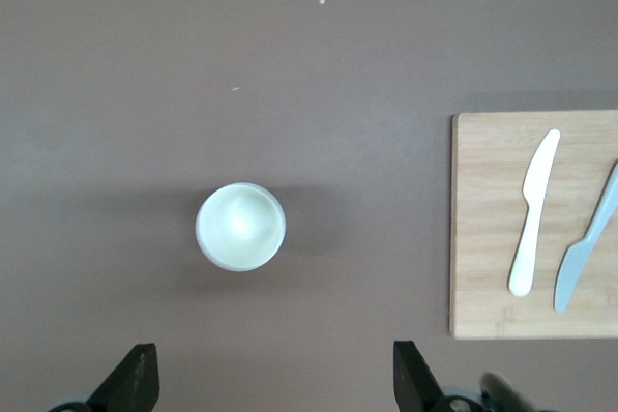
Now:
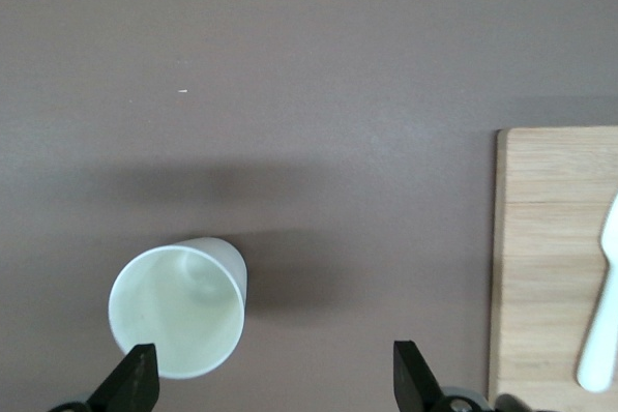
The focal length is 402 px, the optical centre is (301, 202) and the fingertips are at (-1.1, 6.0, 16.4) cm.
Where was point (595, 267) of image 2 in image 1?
[520, 209]
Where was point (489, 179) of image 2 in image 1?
[447, 149]
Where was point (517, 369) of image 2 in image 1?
[468, 282]
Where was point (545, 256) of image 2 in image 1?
[485, 201]
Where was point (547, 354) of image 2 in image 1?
[488, 271]
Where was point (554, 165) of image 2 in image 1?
[490, 138]
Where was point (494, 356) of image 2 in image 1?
[452, 274]
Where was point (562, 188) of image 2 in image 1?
[496, 154]
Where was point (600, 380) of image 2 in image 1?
[524, 288]
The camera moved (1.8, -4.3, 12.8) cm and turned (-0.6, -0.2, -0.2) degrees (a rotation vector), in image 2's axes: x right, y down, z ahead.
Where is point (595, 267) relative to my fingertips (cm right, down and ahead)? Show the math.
Same point in image 1: (520, 209)
Lens distortion: small
Without the rotation = (520, 209) rotated by (0.6, 0.2, 0.2) degrees = (522, 206)
Shift in x = 522 - 595 = -73 px
Pixels from centre = 522 - 301 = 221 px
Depth = (focal length × move right - pixels from centre × move ahead) / shift = (402 × 1.8 - 221 × 12.8) / (-73) = (723.6 - 2828.8) / (-73) = -2105.2 / (-73) = 28.8 cm
Right of the camera ≈ 21.3 cm
Down from the camera ≈ 4.8 cm
Offset = (right, down, depth) - fingertips = (21.3, 4.8, 28.8) - (-1.1, 6.0, 16.4) = (22.4, -1.2, 12.4) cm
If I closed now, would that point be between the fingertips? no
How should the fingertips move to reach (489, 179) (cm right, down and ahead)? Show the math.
Same point in image 1: (447, 149)
Lens distortion: small
Without the rotation = (447, 149) rotated by (0.6, 0.2, 0.2) degrees = (449, 145)
Shift in x = 449 - 489 = -40 px
Pixels from centre = 449 - 301 = 148 px
Depth = (focal length × move right - pixels from centre × move ahead) / shift = (402 × 1.8 - 148 × 12.8) / (-40) = (723.6 - 1894.4) / (-40) = -1170.8 / (-40) = 29.3 cm
Right of the camera = (x - centre x) × depth / focal length = (489 - 301) × 29.3 / 402 = 13.7 cm
Down from the camera = (y - centre y) × depth / focal length = (179 - 202) × 29.3 / 402 = -1.7 cm
Offset = (right, down, depth) - fingertips = (13.7, -1.7, 29.3) - (-1.1, 6.0, 16.4) = (14.8, -7.7, 12.9) cm
If I closed now, would that point be between the fingertips? no
